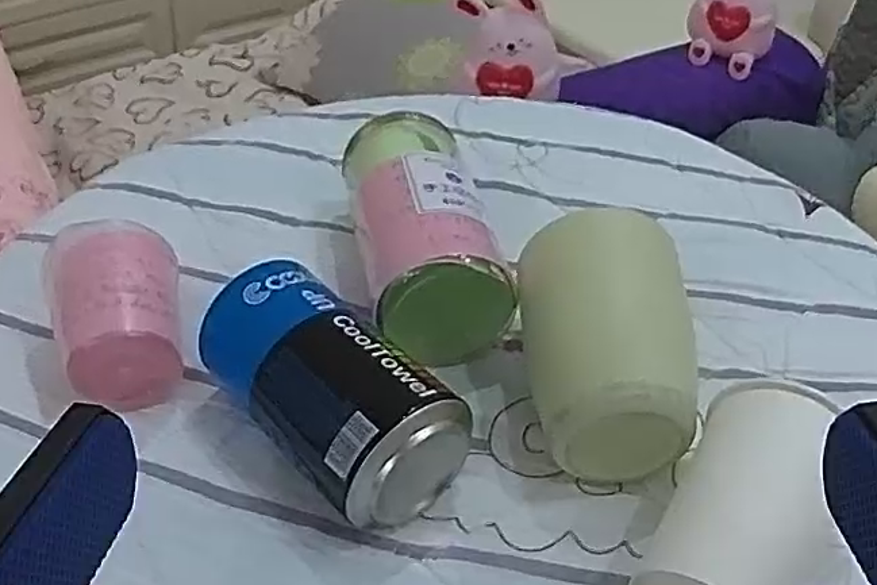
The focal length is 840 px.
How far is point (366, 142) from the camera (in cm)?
45.9
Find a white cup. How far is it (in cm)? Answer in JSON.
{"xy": [743, 541], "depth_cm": 25.1}
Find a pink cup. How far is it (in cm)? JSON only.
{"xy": [104, 272], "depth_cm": 34.8}
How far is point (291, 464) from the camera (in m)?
0.315
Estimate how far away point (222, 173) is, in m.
0.518
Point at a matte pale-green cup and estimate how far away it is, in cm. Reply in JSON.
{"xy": [608, 327], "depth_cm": 33.1}
